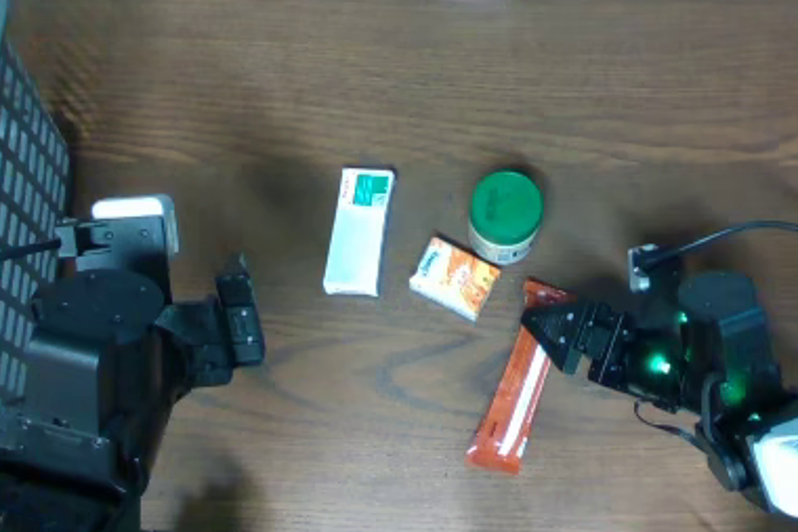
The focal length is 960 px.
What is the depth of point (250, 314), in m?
0.613
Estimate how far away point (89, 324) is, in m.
0.463
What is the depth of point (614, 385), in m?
0.803
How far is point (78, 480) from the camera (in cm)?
48.6
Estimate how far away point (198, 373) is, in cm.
61.1
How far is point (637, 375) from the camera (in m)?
0.800
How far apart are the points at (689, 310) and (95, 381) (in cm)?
43.7
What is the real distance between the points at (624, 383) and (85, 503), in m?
0.481
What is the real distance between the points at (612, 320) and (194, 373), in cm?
35.6
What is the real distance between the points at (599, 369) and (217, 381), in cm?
32.9
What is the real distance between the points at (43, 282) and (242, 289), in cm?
12.5
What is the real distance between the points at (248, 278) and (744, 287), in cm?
36.8
